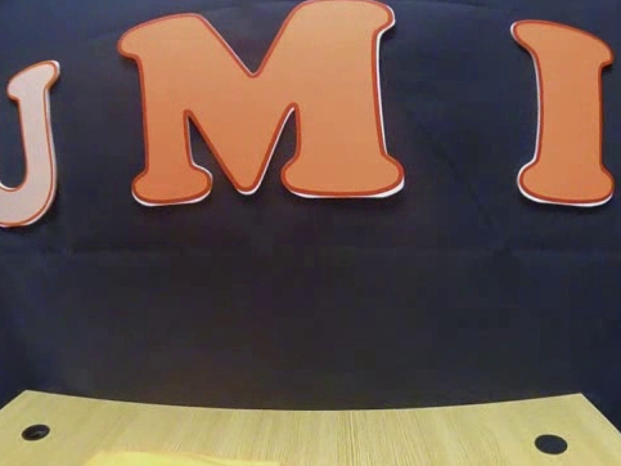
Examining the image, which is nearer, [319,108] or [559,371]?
[319,108]

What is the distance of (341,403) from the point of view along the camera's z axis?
0.607 meters

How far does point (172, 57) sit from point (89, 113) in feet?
0.493

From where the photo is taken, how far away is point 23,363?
60.8 centimetres

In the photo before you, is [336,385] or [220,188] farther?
[336,385]

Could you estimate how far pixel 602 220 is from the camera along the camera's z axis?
493 millimetres

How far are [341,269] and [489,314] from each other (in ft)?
0.756

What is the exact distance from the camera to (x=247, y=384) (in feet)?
1.991

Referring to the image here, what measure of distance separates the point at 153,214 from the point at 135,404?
1.330 ft

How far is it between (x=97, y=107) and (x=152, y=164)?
5.27 inches

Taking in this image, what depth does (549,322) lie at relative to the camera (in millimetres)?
545

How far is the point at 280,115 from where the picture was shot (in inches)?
19.23

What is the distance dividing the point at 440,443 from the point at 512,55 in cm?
61.9

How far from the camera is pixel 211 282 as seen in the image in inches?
22.03

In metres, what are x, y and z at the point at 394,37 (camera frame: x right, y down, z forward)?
(0.107, -0.280, 0.459)

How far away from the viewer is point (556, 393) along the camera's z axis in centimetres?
58.6

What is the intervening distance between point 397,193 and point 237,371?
384 mm

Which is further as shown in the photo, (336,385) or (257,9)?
(336,385)

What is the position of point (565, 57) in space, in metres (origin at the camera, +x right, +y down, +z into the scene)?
(0.346, -0.292, 0.440)

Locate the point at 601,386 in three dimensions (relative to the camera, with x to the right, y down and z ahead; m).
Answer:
(0.543, 0.279, 0.570)

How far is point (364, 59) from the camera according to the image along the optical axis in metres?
0.466
